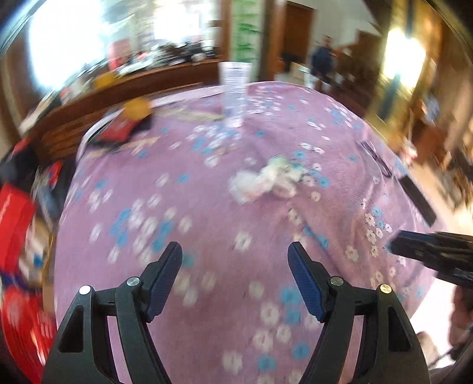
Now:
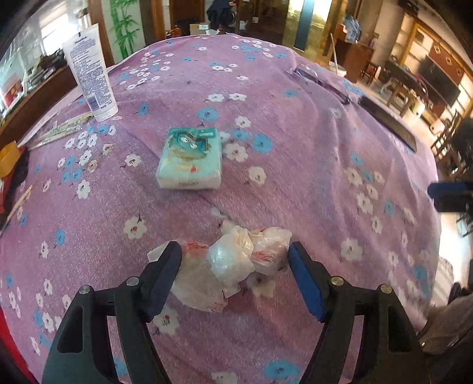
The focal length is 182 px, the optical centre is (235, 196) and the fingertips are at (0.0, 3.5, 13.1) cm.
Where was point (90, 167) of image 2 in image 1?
[219, 151]
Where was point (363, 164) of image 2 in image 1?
[380, 216]
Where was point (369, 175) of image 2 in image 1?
[381, 223]
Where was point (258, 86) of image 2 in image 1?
[334, 147]
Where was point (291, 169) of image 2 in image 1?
[334, 200]
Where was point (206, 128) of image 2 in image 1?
[296, 162]
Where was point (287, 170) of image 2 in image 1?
[331, 200]
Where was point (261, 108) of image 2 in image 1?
[330, 162]
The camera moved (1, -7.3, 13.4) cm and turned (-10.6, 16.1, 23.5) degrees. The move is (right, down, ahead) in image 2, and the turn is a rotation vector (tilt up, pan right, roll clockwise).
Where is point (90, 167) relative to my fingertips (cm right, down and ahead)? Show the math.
In image 1: (219, 151)
Lens distortion: too large to triangulate
Depth ≈ 17.0 cm
Right of the camera ≈ -17.9 cm
Down from the camera ≈ -3.6 cm
From the fingertips = (right, down, depth) - fingertips = (-17.9, -3.6, 17.0) - (0.0, 3.5, 13.1) = (-17.9, -7.1, 3.9) cm
Between the fingers? no
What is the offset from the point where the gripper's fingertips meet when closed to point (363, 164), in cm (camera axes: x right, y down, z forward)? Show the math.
In image 1: (380, 216)
Lens distortion: too large to triangulate
Depth ≈ 19.2 cm
Right of the camera ≈ 16.7 cm
Down from the camera ≈ -4.2 cm
From the fingertips = (right, down, depth) - fingertips = (16.7, -4.2, 19.2) - (0.0, 3.5, 13.1) = (16.7, -7.7, 6.1) cm
Between the fingers? no
